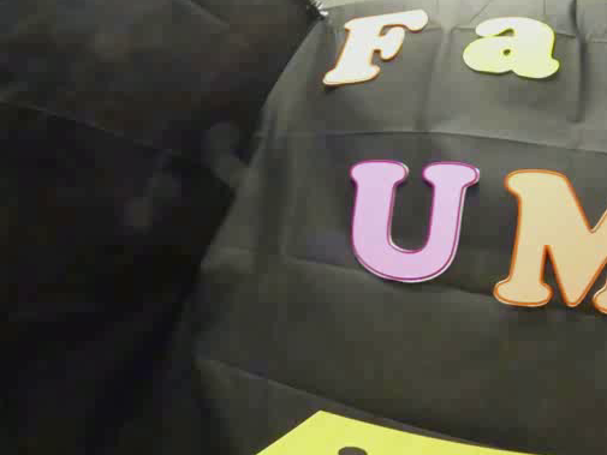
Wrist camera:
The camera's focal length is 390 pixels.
Relative to the camera, the surface at (222, 187) sits at a depth of 1040 millimeters.
Relative to the camera, the surface at (503, 244) sits at a depth of 650 millimeters.
Relative to the camera, the surface at (560, 239) sits at a depth of 581 millimeters.
Relative to the camera, the surface at (521, 301) sits at a depth of 603 millimeters.
Relative to the camera, the surface at (392, 102) sits at a depth of 892 millimeters.
